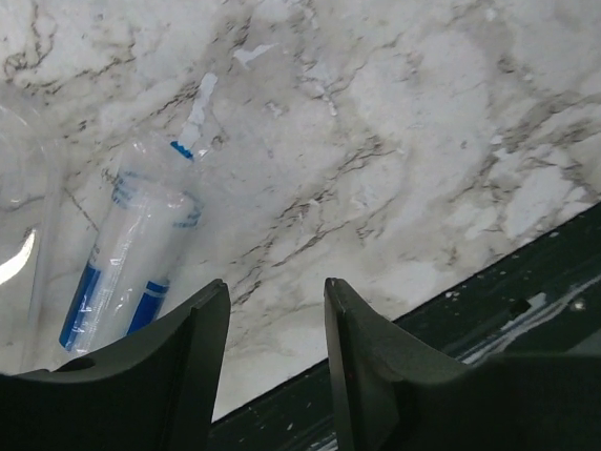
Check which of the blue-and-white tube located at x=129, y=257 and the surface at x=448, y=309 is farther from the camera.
My answer is the surface at x=448, y=309.
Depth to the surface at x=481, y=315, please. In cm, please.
29.2 cm, roughly.
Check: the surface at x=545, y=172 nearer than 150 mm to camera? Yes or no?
No
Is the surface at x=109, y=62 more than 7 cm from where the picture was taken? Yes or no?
Yes
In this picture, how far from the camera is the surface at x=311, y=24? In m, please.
Estimated at 0.183 m.
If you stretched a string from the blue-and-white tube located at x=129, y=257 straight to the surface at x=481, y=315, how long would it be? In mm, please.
It's about 242 mm.
